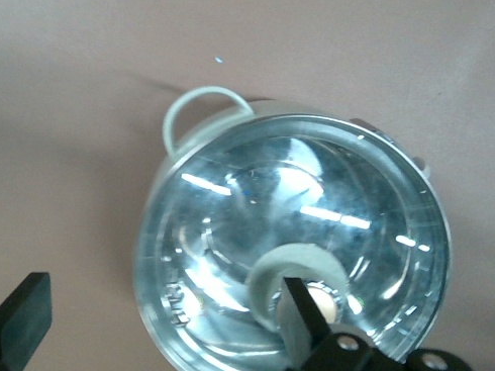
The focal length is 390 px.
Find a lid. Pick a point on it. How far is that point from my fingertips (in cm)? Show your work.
Where the fingertips would meet: at (166, 297), depth ≈ 16.4 cm
Lid: at (307, 197), depth ≈ 39.7 cm
Ahead = object depth - fingertip depth = 39.7 - 16.4 = 23.3 cm
Right of the fingertips ≈ 12.9 cm
Down from the fingertips ≈ -1.3 cm
Straight-line distance = √(ahead² + right² + down²) = √(23.3² + 12.9² + (-1.3)²) = 26.7 cm
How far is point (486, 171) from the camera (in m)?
0.418
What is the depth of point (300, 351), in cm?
12.3
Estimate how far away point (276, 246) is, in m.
0.404
